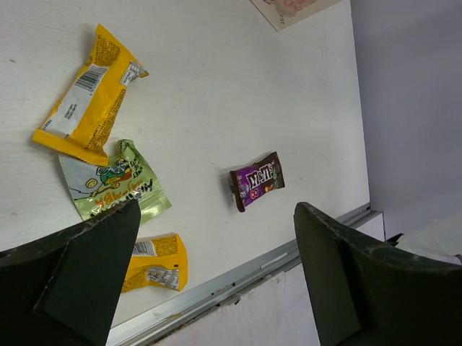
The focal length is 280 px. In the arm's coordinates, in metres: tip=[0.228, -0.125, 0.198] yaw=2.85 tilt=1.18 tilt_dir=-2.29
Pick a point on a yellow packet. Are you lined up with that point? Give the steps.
Yellow packet: pixel (76, 129)
Going straight down, the gripper lands at: (93, 207)
Offset right in the picture ≈ -0.024 m
Offset up in the picture ≈ 0.071 m
Picture right, in the arm's axes = (cos(yaw), sin(yaw)) = (cos(2.85), sin(2.85)) = (-0.958, 0.287)
Picture up, in the arm's axes = (-sin(yaw), cos(yaw)) = (-0.287, -0.958)
Move = offset right × picture right + offset up × picture up = -0.024 × (-0.958, 0.287) + 0.071 × (-0.287, -0.958) = (0.003, -0.075) m
Goal = tip + move = (0.228, -0.125) + (0.003, -0.075) = (0.231, -0.200) m
Distance to move = √(0.003² + (-0.075)²) = 0.075 m
Lined up (within 0.02 m)? 0.075 ≥ 0.02, so no
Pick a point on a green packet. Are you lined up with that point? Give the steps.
Green packet: pixel (98, 187)
Going straight down, the gripper lands at: (93, 207)
Offset right in the picture ≈ 0.001 m
Offset up in the picture ≈ 0.020 m
Picture right, in the arm's axes = (cos(yaw), sin(yaw)) = (cos(2.85), sin(2.85)) = (-0.958, 0.287)
Picture up, in the arm's axes = (-sin(yaw), cos(yaw)) = (-0.287, -0.958)
Move = offset right × picture right + offset up × picture up = 0.001 × (-0.958, 0.287) + 0.020 × (-0.287, -0.958) = (-0.007, -0.019) m
Goal = tip + move = (0.228, -0.125) + (-0.007, -0.019) = (0.221, -0.144) m
Distance to move = √((-0.007)² + (-0.019)²) = 0.02025 m
Lined up (within 0.02 m)? 0.02025 ≥ 0.02, so no
